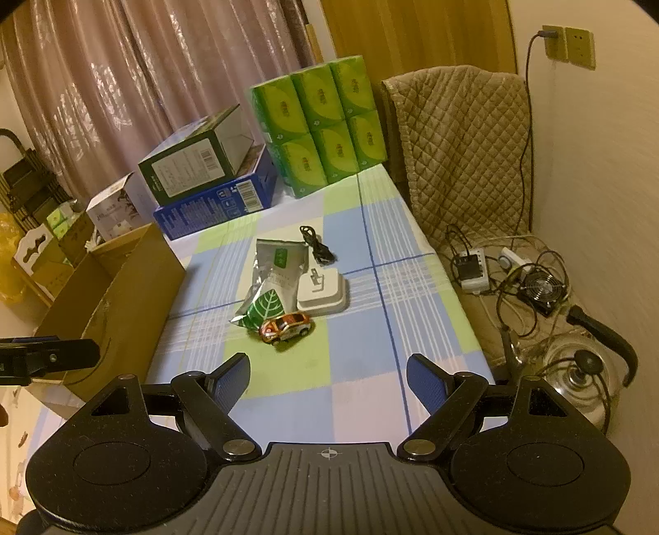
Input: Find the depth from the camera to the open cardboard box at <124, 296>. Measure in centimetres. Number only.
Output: 39.0
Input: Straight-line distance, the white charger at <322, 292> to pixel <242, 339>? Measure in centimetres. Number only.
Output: 13.0
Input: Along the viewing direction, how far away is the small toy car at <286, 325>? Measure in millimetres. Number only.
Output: 370
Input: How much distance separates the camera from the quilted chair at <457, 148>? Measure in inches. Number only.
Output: 27.4
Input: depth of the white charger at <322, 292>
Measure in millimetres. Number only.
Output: 396
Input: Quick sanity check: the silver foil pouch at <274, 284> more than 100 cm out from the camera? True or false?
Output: False.
